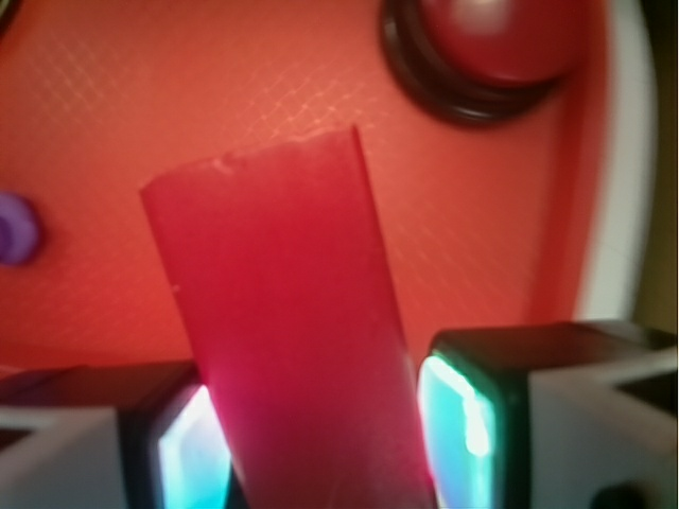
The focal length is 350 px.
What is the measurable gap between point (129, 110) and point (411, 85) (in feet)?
0.42

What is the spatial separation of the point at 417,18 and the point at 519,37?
40 mm

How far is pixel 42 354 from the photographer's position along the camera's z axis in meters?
0.17

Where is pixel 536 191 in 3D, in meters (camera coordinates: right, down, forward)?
(0.101, -0.032, 0.160)

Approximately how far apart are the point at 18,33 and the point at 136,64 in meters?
0.07

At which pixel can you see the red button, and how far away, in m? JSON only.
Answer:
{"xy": [499, 37], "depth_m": 0.126}

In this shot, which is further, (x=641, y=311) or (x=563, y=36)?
(x=641, y=311)

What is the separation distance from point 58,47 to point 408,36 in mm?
162

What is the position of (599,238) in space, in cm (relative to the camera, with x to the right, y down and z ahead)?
(13.7, -1.1, 16.4)

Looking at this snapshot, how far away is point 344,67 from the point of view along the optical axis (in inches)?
6.02

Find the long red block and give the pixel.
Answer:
[281,318]

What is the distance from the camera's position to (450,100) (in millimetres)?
147

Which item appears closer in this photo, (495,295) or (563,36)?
(563,36)

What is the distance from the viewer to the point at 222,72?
15.4cm

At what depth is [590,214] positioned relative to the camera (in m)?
0.15

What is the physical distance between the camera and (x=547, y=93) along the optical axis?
0.15m

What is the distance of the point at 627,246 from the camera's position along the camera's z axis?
165 mm

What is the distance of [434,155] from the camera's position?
158 mm
